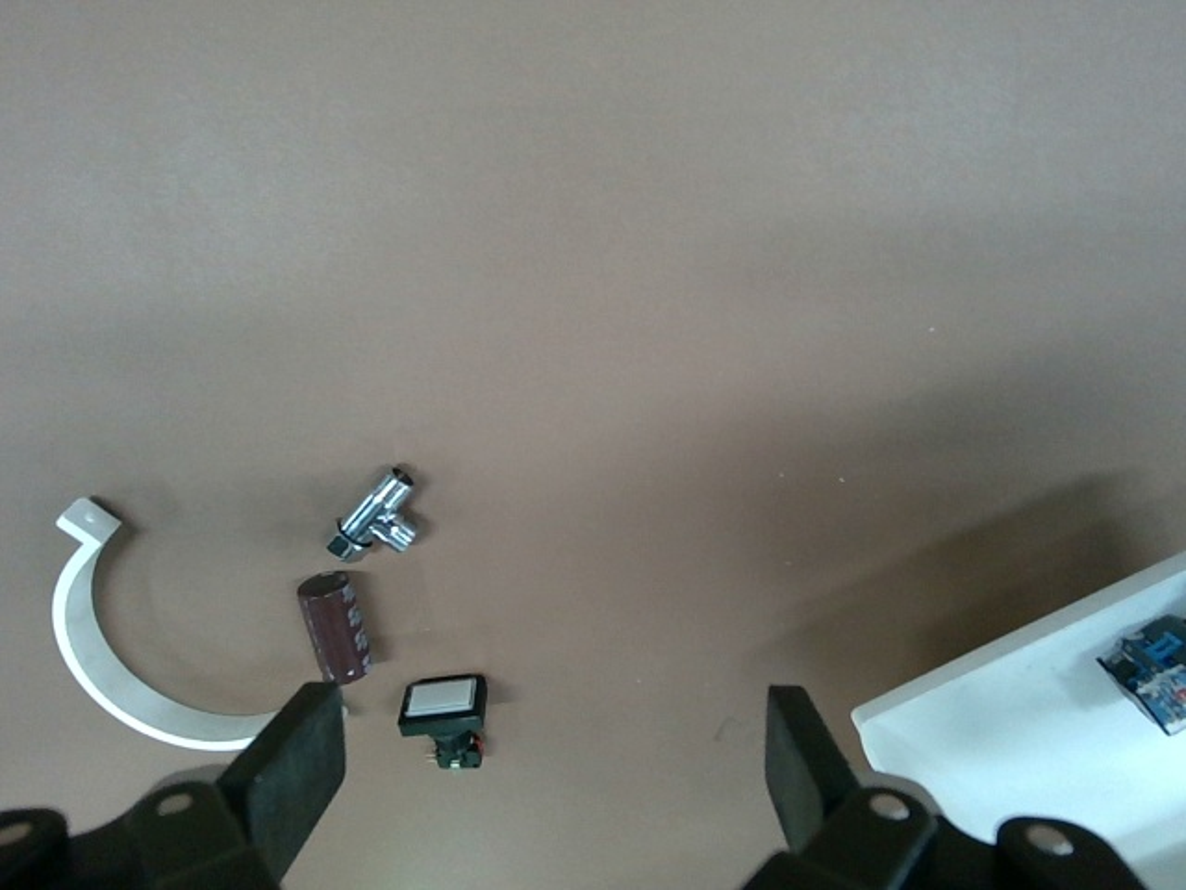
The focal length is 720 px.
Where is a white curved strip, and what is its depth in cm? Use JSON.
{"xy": [134, 703], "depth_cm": 43.6}
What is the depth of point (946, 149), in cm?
35.8
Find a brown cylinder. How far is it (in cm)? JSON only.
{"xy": [327, 597], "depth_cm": 40.5}
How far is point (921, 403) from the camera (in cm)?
40.2
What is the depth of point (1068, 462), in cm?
41.6
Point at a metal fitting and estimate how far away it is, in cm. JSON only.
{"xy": [377, 520], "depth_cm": 39.7}
